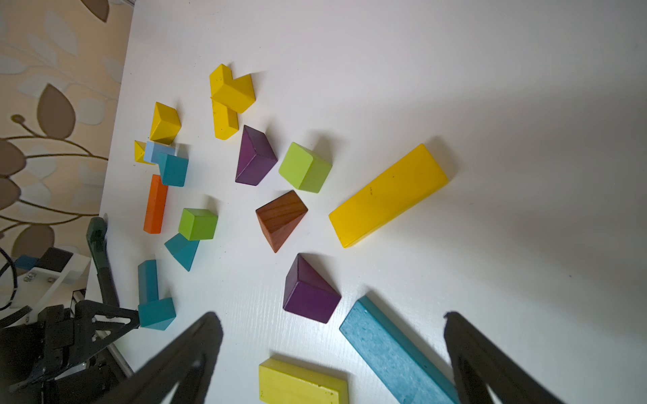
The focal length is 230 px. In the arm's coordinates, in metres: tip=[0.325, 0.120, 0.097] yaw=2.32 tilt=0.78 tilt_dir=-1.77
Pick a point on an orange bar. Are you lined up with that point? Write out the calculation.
Orange bar: pixel (153, 225)
Spot straight below the gripper: (389, 285)
Error right in the picture ≈ -0.372 m
Error up in the picture ≈ 0.045 m
Picture right, in the arm's axes = (cos(yaw), sin(yaw)) = (cos(2.32), sin(2.32)) = (-0.681, 0.732)
Picture up, in the arm's axes = (-sin(yaw), cos(yaw)) = (-0.732, -0.681)
Move = error right * picture right + error up * picture up = -0.372 * (-0.681, 0.732) + 0.045 * (-0.732, -0.681) = (0.220, -0.303) m
Target = tip + move = (0.325, 0.120) + (0.220, -0.303) = (0.545, -0.183) m
Length of the move = sqrt(0.220^2 + (-0.303)^2) = 0.374 m
Lined up (within 0.02 m)? 0.374 >= 0.02, so no
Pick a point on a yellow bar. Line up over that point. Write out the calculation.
Yellow bar: pixel (414, 177)
Spot straight below the gripper: (389, 285)
Error right in the picture ≈ 0.024 m
Error up in the picture ≈ 0.072 m
Picture right, in the arm's axes = (cos(yaw), sin(yaw)) = (cos(2.32), sin(2.32)) = (-0.681, 0.732)
Picture up, in the arm's axes = (-sin(yaw), cos(yaw)) = (-0.732, -0.681)
Move = error right * picture right + error up * picture up = 0.024 * (-0.681, 0.732) + 0.072 * (-0.732, -0.681) = (-0.069, -0.031) m
Target = tip + move = (0.325, 0.120) + (-0.069, -0.031) = (0.256, 0.089) m
Length of the move = sqrt((-0.069)^2 + (-0.031)^2) = 0.076 m
Lined up before the move (within 0.02 m)? 0.076 >= 0.02, so no
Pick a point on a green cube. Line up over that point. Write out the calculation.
Green cube: pixel (304, 169)
Spot straight below the gripper: (389, 285)
Error right in the picture ≈ -0.059 m
Error up in the picture ≈ 0.085 m
Picture right, in the arm's axes = (cos(yaw), sin(yaw)) = (cos(2.32), sin(2.32)) = (-0.681, 0.732)
Picture up, in the arm's axes = (-sin(yaw), cos(yaw)) = (-0.732, -0.681)
Move = error right * picture right + error up * picture up = -0.059 * (-0.681, 0.732) + 0.085 * (-0.732, -0.681) = (-0.022, -0.101) m
Target = tip + move = (0.325, 0.120) + (-0.022, -0.101) = (0.303, 0.019) m
Length of the move = sqrt((-0.022)^2 + (-0.101)^2) = 0.103 m
Lined up before the move (within 0.02 m)? 0.103 >= 0.02, so no
